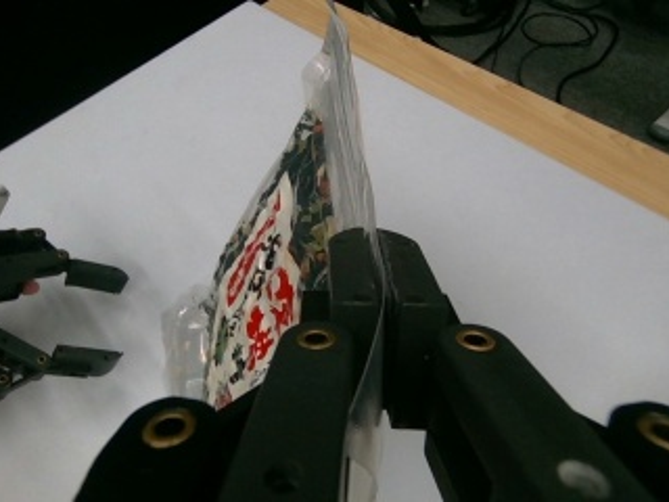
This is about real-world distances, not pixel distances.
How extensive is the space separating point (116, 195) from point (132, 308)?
124 mm

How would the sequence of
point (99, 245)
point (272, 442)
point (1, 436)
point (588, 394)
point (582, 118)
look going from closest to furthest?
point (272, 442), point (588, 394), point (1, 436), point (99, 245), point (582, 118)

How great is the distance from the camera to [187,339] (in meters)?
0.330

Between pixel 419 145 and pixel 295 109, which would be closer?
pixel 419 145

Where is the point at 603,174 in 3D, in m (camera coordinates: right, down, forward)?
(0.234, -0.066, 0.396)

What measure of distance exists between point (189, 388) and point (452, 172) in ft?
0.884

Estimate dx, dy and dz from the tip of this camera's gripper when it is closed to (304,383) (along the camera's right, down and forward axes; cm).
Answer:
(-1.2, 1.2, -5.0)

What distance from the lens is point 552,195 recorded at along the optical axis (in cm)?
36.7

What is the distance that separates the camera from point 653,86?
1299 mm

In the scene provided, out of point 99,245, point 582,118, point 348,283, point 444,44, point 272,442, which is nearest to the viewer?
point 272,442

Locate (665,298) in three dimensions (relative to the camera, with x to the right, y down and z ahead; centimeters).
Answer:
(22.8, 3.2, 31.3)

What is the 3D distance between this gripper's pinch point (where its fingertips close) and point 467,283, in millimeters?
240

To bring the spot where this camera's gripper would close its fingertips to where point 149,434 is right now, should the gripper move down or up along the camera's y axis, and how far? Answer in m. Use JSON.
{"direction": "down", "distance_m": 0.016}

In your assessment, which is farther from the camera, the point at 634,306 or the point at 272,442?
the point at 634,306

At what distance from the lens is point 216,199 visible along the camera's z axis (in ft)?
1.316

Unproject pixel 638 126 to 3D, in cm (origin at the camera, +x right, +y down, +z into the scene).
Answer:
(82.4, -33.7, 123.2)

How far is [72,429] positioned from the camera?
1.012 feet

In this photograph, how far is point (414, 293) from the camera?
83 millimetres

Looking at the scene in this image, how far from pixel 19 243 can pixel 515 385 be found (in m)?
0.340

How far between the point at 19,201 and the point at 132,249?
0.468 feet

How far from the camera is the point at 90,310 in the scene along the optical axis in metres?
0.357

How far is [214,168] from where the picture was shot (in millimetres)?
422

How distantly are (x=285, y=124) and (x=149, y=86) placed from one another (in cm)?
17.5

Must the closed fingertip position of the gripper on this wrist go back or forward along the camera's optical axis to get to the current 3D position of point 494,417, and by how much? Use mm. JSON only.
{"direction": "back", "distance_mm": 56}

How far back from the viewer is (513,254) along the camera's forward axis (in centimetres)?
34.3

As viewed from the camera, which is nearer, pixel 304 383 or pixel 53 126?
pixel 304 383

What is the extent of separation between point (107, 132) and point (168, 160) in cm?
8.6
